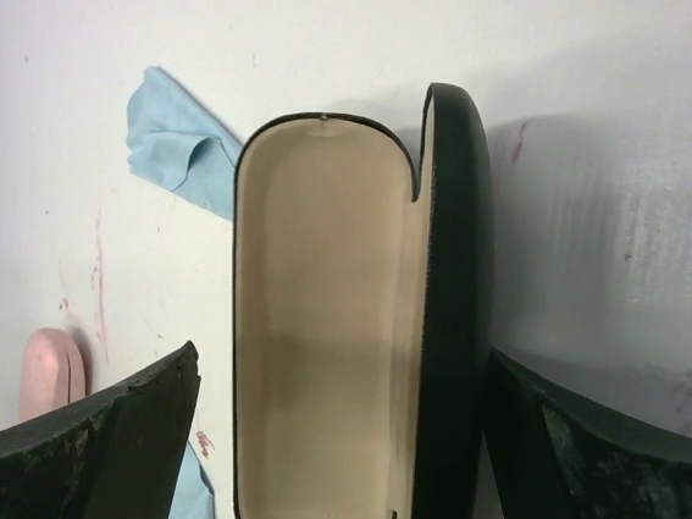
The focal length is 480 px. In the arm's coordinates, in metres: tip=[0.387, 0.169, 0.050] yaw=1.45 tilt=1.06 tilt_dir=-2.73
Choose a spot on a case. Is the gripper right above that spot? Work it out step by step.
Case: at (364, 286)
Where the gripper would land: (343, 357)
Offset right in the image ≈ 0.005 m
Offset up in the image ≈ 0.023 m
Image right, in the arm's axes = (cos(yaw), sin(yaw)) = (cos(1.45), sin(1.45)) = (0.121, 0.993)
Image up, in the arm's axes = (-sin(yaw), cos(yaw)) = (-0.993, 0.121)
Move = offset right × image right + offset up × image up = 0.005 × (0.121, 0.993) + 0.023 × (-0.993, 0.121) = (-0.022, 0.008) m
New position = tip + move = (0.387, 0.169) + (-0.022, 0.008) = (0.365, 0.177) m
Distance to move = √((-0.022)² + 0.008²) = 0.023 m
Lined up (within 0.02 m)? 0.023 ≥ 0.02, so no
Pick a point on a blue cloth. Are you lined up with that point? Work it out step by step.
Blue cloth: at (182, 147)
Where the gripper would land: (343, 357)
Offset right in the image ≈ -0.134 m
Offset up in the image ≈ 0.097 m
Image right, in the arm's axes = (cos(yaw), sin(yaw)) = (cos(1.45), sin(1.45)) = (0.121, 0.993)
Image up, in the arm's axes = (-sin(yaw), cos(yaw)) = (-0.993, 0.121)
Move = offset right × image right + offset up × image up = -0.134 × (0.121, 0.993) + 0.097 × (-0.993, 0.121) = (-0.113, -0.121) m
New position = tip + move = (0.387, 0.169) + (-0.113, -0.121) = (0.274, 0.048) m
Distance to move = √((-0.113)² + (-0.121)²) = 0.166 m
Lined up (within 0.02 m)? 0.166 ≥ 0.02, so no
